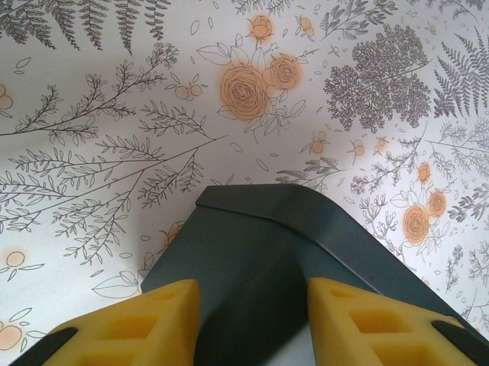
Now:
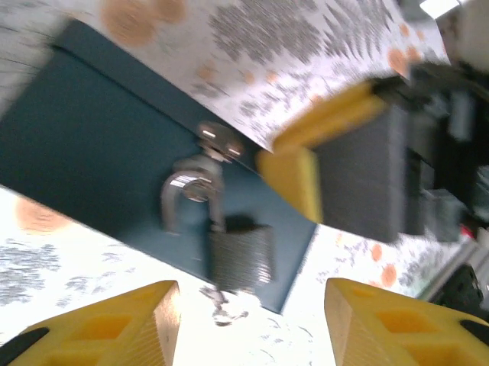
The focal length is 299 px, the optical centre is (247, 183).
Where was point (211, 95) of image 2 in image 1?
[323, 171]
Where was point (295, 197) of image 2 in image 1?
out of view
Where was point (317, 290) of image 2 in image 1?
out of view
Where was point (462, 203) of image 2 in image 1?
out of view
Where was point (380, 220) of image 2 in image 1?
out of view
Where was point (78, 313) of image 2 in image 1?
on the gripper
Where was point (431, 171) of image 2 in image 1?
out of view
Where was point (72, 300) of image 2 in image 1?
out of view
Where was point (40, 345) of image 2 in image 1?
on the gripper
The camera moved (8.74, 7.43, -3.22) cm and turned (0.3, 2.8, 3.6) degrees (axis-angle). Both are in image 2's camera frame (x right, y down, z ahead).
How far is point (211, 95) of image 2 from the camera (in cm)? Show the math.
Same point in image 1: (323, 171)
Lens distortion: small
Without the rotation = (323, 171) rotated by (-0.3, -2.8, -3.6) degrees = (307, 168)
Parallax in x = 307 - 211 = 96 px
Pixels from centre = 307 - 247 = 60 px
Depth = (focal length * move right - pixels from centre * move ahead) / parallax = (299 * 8.74 - 60 * (-3.22)) / 96 = (2613.26 - (-193.2)) / 96 = 2806.46 / 96 = 29.2 cm
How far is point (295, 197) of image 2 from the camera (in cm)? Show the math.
Same point in image 1: out of view, so can't triangulate
Depth: about 13.5 cm
